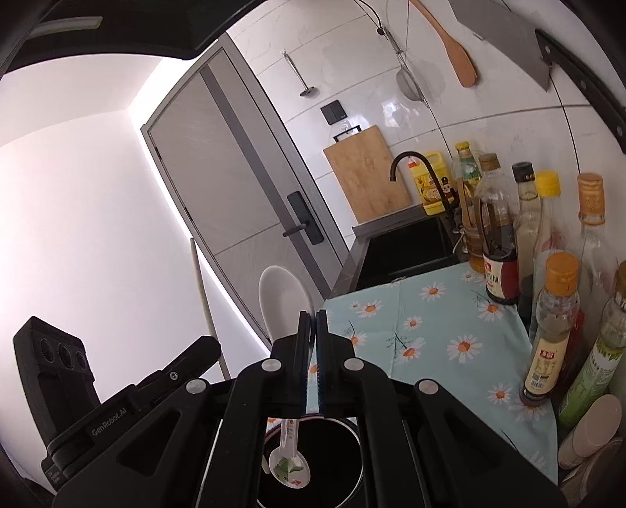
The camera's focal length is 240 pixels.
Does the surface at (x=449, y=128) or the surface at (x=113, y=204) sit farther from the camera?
the surface at (x=113, y=204)
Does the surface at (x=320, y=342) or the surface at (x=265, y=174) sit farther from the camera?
the surface at (x=265, y=174)
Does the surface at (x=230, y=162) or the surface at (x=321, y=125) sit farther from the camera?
the surface at (x=230, y=162)
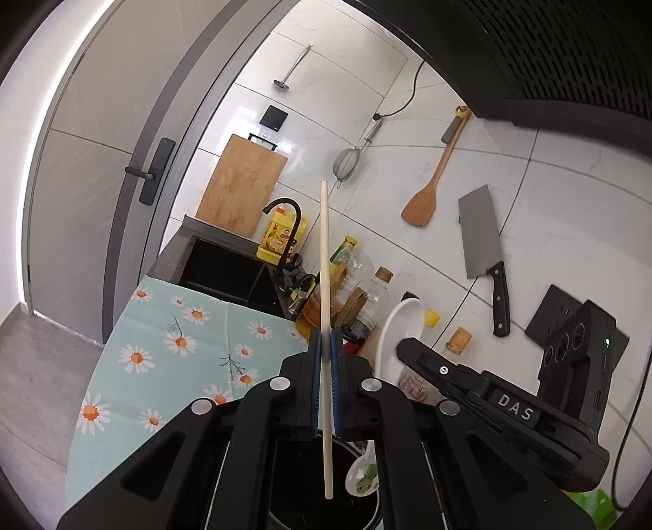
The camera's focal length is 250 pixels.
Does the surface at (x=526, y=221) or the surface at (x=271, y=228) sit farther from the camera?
the surface at (x=271, y=228)
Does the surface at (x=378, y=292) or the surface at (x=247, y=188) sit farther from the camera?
the surface at (x=247, y=188)
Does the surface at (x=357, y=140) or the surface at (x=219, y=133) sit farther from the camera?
the surface at (x=357, y=140)
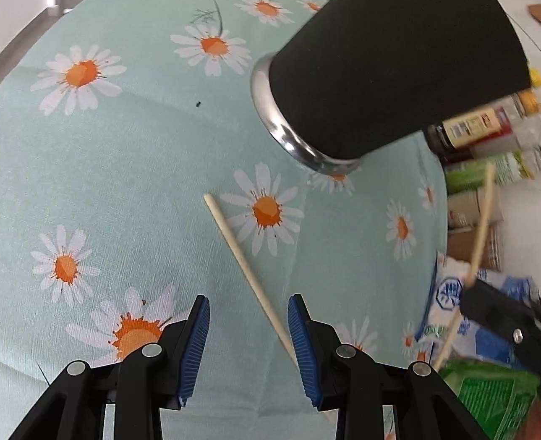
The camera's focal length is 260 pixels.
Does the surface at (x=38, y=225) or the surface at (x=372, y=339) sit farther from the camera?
the surface at (x=372, y=339)
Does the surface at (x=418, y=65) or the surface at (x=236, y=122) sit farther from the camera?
the surface at (x=236, y=122)
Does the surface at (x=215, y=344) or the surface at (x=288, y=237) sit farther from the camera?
the surface at (x=288, y=237)
